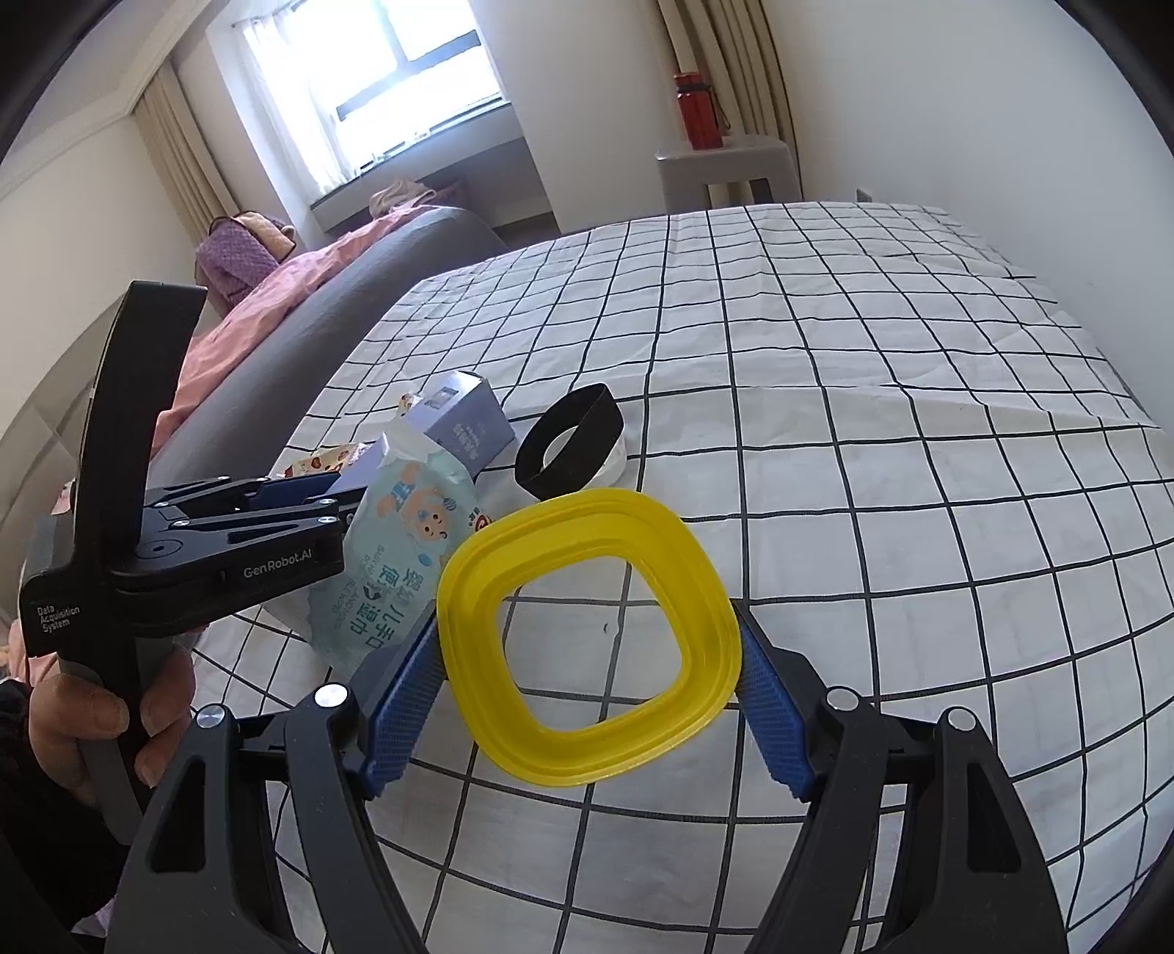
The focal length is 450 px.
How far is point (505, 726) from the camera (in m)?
0.099
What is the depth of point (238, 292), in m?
1.416
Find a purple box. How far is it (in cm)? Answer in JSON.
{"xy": [462, 415], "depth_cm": 22.7}
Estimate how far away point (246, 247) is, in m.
1.329
